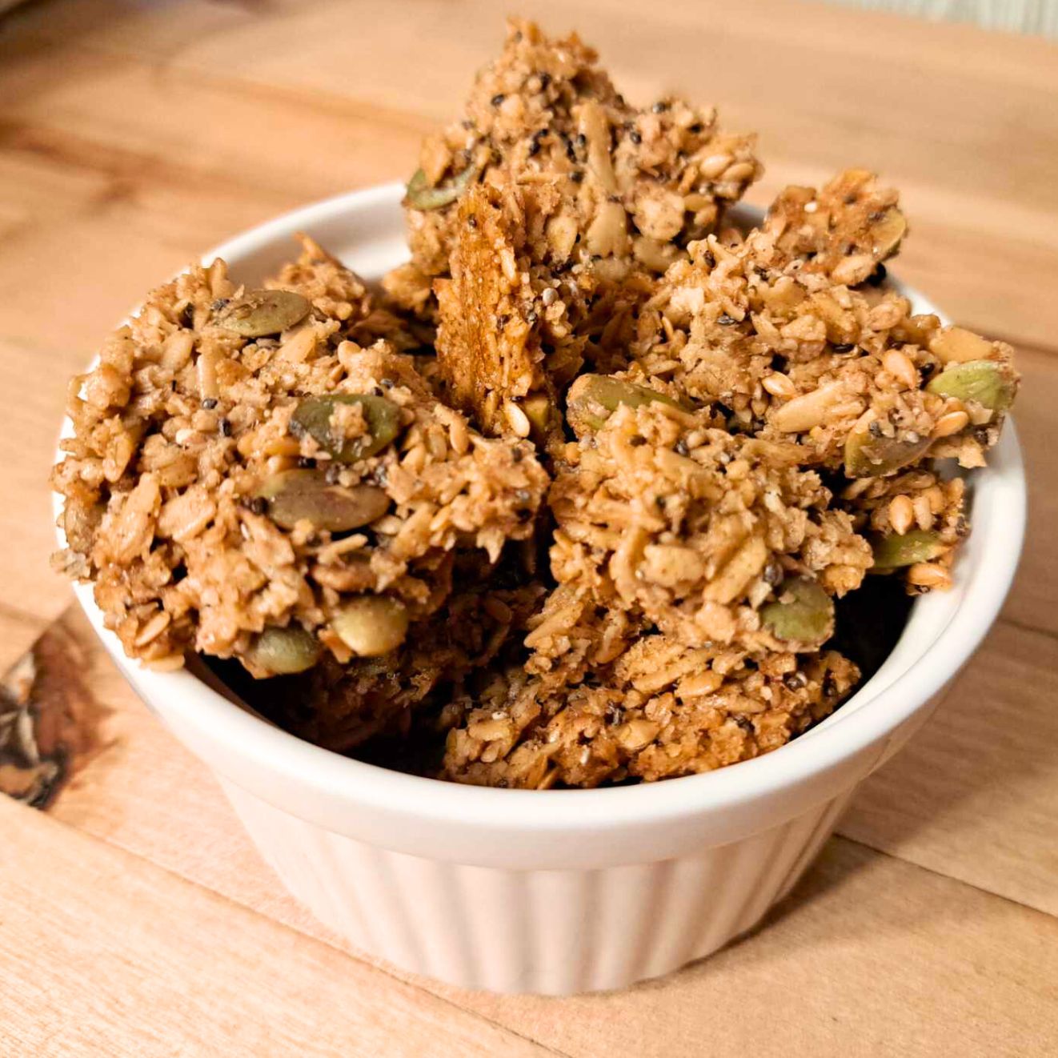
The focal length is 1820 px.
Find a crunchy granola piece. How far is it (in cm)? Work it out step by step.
Location: (273, 473)
Endpoints: (62, 465), (544, 482)
Size in the image = sqrt((544 - 62)^2 + (482 - 465)^2) = 482 px
True size: about 4.3 cm
Distance from the camera = focal length * true size / size in the image = 1820 * 4.3 / 482 = 16.2 cm
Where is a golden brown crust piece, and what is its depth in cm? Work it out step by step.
Location: (503, 324)
Endpoints: (482, 186), (522, 436)
Size in the image = sqrt((522 - 482)^2 + (436 - 186)^2) = 253 px
True size: about 2.4 cm
Distance from the camera = focal length * true size / size in the image = 1820 * 2.4 / 253 = 17.3 cm
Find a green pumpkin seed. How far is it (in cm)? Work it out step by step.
Location: (321, 502)
Endpoints: (257, 493), (387, 509)
Size in the image = sqrt((387 - 257)^2 + (509 - 493)^2) = 131 px
True size: about 1.1 cm
Distance from the camera = focal length * true size / size in the image = 1820 * 1.1 / 131 = 15.3 cm
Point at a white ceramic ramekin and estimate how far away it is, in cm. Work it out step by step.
Location: (565, 845)
Endpoints: (222, 782), (902, 744)
Size in the image = sqrt((902 - 222)^2 + (782 - 744)^2) = 681 px
True size: about 6.4 cm
Distance from the camera = focal length * true size / size in the image = 1820 * 6.4 / 681 = 17.1 cm
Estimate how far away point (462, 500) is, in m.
0.156
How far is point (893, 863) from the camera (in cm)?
20.7
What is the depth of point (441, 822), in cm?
15.8
